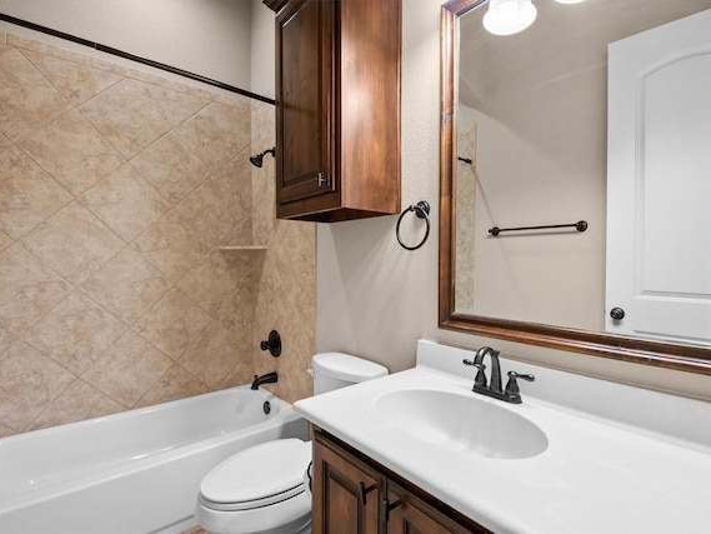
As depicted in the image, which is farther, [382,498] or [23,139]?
[23,139]

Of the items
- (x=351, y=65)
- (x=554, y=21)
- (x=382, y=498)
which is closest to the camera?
(x=382, y=498)

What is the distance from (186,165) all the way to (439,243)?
170 centimetres

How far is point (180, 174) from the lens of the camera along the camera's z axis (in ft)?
7.39

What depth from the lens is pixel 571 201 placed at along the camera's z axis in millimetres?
1009

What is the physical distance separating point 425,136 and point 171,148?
159cm

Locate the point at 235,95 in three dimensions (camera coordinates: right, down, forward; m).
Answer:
(-0.76, -1.10, 2.45)

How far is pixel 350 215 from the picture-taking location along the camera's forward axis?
157cm

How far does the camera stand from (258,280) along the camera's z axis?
249cm

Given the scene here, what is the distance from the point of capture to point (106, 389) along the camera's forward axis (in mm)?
2065

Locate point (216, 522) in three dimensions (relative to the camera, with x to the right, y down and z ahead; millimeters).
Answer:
(-427, 789, 1186)

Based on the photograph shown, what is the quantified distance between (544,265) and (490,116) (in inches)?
20.0

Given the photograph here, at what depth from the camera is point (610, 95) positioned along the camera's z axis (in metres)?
0.94

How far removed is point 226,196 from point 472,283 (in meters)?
1.77

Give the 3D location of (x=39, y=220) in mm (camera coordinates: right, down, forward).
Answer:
(-1514, -222, 1876)

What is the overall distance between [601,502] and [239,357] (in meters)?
2.27

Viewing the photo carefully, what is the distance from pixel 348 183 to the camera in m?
1.29

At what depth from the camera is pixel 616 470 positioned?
2.14 feet

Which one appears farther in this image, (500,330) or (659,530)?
(500,330)

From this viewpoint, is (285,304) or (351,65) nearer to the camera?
(351,65)

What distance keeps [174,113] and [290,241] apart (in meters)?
1.02

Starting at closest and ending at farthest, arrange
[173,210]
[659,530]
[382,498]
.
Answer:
[659,530] < [382,498] < [173,210]

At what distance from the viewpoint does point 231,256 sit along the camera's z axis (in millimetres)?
2452
